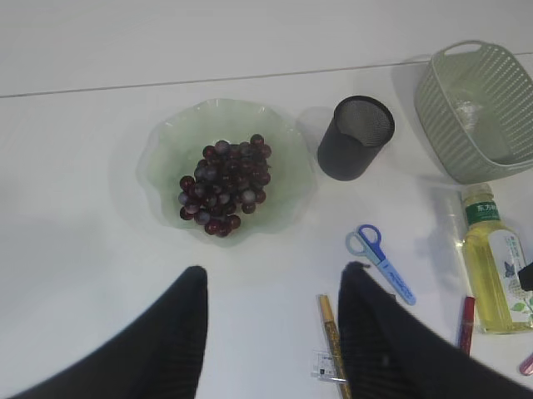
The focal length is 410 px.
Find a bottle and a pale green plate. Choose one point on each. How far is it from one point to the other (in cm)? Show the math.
Bottle: at (493, 253), depth ~ 54.2 cm
Pale green plate: at (198, 126), depth ~ 59.1 cm
Gap across the image ~ 43.3 cm
Depth gap = 59.1 - 54.2 = 4.9 cm
Straight-line distance = sqrt(gap across the image**2 + depth gap**2) = sqrt(43.3**2 + 4.9**2) = 43.6 cm
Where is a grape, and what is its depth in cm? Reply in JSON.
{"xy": [187, 180], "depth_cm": 49.6}
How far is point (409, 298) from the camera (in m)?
0.55
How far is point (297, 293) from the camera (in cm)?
54.2
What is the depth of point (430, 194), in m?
0.63
